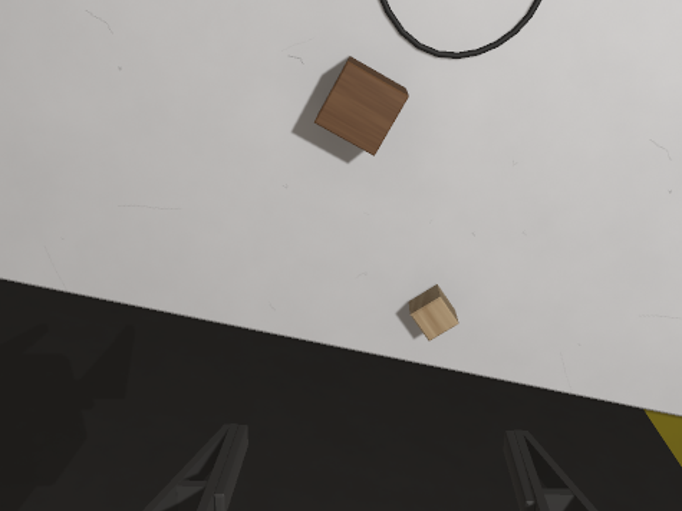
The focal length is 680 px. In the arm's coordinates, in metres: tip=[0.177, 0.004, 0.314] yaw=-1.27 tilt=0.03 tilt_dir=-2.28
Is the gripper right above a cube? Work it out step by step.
Cube: at (362, 106)
Spot straight below the gripper: (374, 183)
Error right in the picture ≈ -0.006 m
Error up in the picture ≈ 0.050 m
Picture right, in the arm's axes = (cos(yaw), sin(yaw)) = (cos(-1.27), sin(-1.27)) = (0.296, -0.955)
Picture up, in the arm's axes = (-sin(yaw), cos(yaw)) = (0.955, 0.296)
Move = error right × picture right + error up × picture up = -0.006 × (0.296, -0.955) + 0.050 × (0.955, 0.296) = (0.046, 0.021) m
New position = tip + move = (0.177, 0.004) + (0.046, 0.021) = (0.223, 0.025) m
Distance to move = √(0.046² + 0.021²) = 0.051 m
Lined up (within 0.02 m)? 0.051 ≥ 0.02, so no
